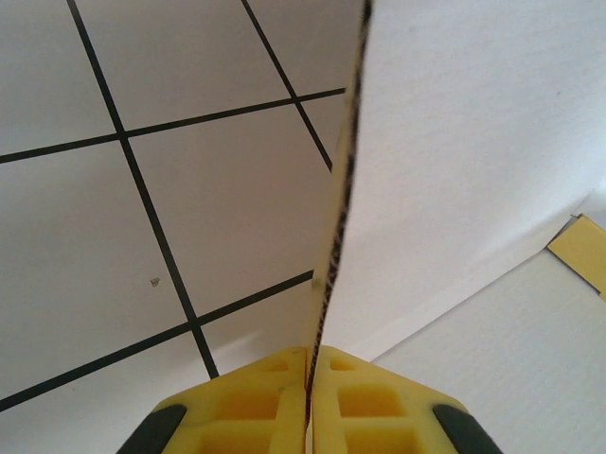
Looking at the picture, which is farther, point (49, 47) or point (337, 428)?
point (49, 47)

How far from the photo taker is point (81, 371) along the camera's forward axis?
0.145m

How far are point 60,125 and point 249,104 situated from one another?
0.315ft

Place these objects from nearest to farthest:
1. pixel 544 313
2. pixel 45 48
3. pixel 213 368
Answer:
pixel 213 368
pixel 45 48
pixel 544 313

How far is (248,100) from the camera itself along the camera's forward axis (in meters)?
0.215

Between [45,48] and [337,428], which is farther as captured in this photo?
[45,48]

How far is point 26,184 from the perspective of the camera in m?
0.164

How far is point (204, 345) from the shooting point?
0.530ft

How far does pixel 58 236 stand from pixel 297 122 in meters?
0.136

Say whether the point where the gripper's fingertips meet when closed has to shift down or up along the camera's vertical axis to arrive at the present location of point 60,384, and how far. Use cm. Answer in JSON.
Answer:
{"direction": "down", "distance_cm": 2.5}

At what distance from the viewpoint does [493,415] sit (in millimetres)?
188

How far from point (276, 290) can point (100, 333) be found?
0.077 metres

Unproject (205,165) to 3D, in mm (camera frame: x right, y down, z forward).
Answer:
(-49, -32, 193)

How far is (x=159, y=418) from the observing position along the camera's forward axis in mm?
60

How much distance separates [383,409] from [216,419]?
3.2 cm

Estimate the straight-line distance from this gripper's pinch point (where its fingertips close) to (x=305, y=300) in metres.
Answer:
0.088

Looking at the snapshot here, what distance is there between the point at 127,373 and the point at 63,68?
0.154 meters

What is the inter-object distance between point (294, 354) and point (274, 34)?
0.720 feet

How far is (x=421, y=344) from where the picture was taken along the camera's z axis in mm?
191

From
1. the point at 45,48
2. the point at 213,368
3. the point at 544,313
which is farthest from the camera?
the point at 544,313

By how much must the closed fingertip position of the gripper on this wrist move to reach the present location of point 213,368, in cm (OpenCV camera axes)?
(-3.9, 2.5, 6.6)

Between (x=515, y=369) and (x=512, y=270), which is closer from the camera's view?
(x=515, y=369)

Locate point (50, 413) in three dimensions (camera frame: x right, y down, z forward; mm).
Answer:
(-93, 69, 138)

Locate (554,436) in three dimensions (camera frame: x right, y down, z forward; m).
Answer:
(0.132, 0.108, 0.194)

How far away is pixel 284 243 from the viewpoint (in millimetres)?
190

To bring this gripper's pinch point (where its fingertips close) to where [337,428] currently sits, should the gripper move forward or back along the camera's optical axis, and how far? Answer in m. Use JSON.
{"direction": "back", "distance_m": 0.036}

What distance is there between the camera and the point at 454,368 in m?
0.191
